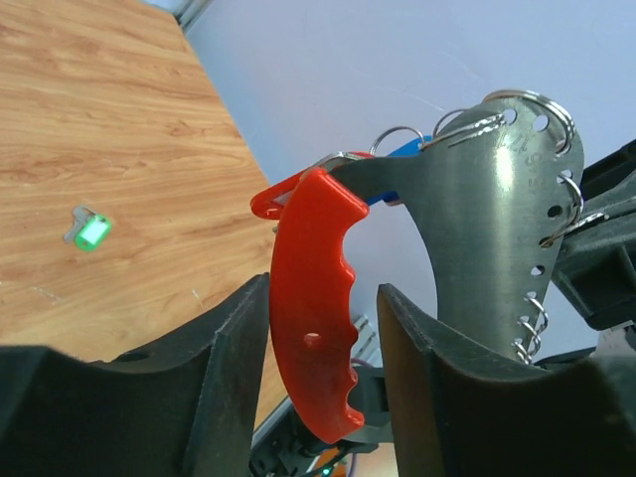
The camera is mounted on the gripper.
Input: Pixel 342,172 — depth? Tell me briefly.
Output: About 10.6 cm from the camera.
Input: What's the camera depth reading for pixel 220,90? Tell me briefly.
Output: Roughly 81.9 cm from the viewpoint.
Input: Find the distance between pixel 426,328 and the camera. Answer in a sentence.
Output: Pixel 426,328 sits about 9.7 cm away.
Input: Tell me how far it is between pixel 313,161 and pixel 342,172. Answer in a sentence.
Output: The distance is about 67.5 cm.
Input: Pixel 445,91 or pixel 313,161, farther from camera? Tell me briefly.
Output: Probably pixel 313,161.
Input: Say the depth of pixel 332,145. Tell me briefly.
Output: 74.5 cm, roughly.
